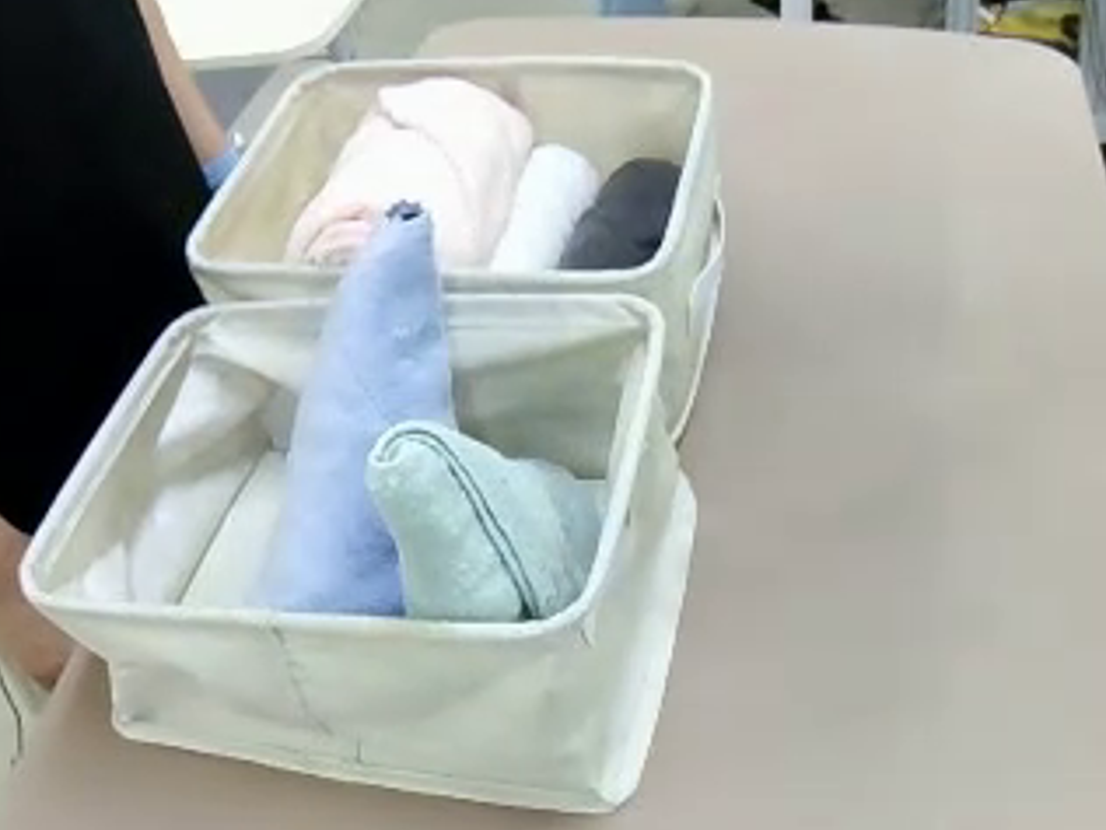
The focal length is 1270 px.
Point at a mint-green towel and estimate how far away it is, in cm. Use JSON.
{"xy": [481, 520], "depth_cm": 50.4}
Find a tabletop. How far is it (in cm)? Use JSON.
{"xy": [894, 628], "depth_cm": 62.7}
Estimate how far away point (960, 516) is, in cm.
66.7
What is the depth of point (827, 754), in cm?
58.8
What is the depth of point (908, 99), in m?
0.936
